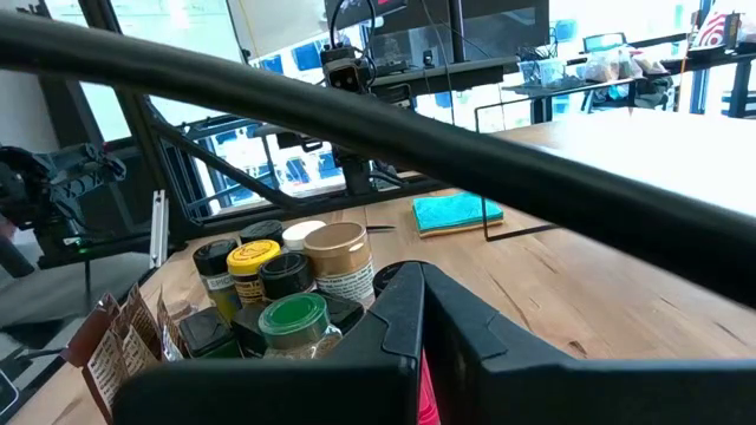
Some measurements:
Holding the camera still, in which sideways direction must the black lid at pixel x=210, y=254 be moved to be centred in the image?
Right.
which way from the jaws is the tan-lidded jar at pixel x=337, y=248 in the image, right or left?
Left.
